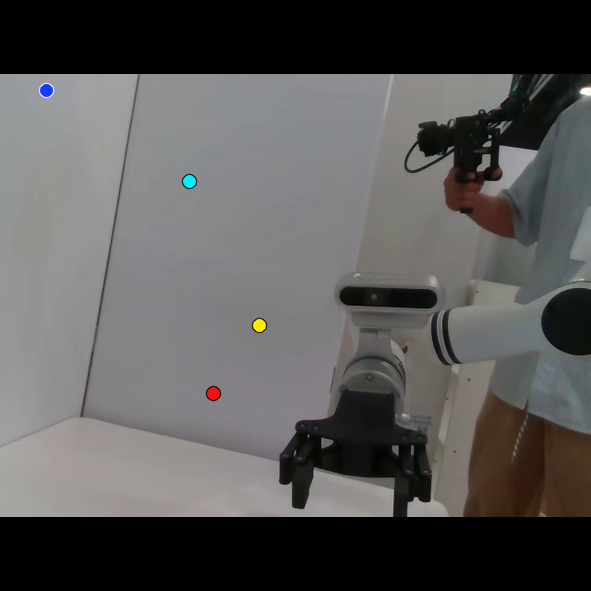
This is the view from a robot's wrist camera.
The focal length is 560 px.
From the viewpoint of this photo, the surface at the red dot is 91.7 cm away.
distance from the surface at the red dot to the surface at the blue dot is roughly 49.8 cm
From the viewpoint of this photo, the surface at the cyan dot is 91.3 cm away.
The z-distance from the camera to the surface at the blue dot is 68.5 cm.
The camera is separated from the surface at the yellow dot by 91.0 cm.
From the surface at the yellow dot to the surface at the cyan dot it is 26.0 cm.
